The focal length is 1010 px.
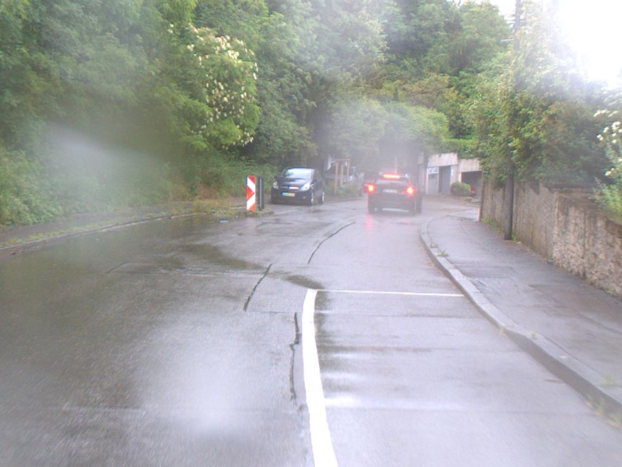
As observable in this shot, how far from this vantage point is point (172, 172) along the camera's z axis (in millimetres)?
34036

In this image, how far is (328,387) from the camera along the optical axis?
727cm

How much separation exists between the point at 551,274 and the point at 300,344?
20.0 feet

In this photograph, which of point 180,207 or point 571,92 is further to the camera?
point 180,207

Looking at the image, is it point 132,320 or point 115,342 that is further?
point 132,320

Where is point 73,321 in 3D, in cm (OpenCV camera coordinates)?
(-236, 83, 990)

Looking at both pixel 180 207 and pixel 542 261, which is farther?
pixel 180 207

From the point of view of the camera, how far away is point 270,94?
1786 inches

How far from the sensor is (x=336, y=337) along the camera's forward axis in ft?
31.4

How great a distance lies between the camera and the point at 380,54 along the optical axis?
75.4m

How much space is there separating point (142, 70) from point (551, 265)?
18.3 metres

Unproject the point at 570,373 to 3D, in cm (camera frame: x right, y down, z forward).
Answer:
(196, 101, 797)

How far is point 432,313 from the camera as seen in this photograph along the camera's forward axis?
11.2 metres

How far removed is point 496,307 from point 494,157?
15.6 metres

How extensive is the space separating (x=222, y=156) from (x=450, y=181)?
39446 mm

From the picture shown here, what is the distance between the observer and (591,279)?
13473mm

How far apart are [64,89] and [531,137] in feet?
48.5

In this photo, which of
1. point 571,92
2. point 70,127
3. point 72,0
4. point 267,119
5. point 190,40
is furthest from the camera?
point 267,119

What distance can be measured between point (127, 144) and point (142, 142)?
136 cm

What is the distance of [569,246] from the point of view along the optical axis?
1496 centimetres

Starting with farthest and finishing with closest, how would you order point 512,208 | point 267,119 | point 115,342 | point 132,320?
point 267,119, point 512,208, point 132,320, point 115,342

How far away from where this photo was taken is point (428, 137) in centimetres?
7291

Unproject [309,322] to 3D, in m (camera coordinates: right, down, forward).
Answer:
(-0.02, 0.86, 10.33)
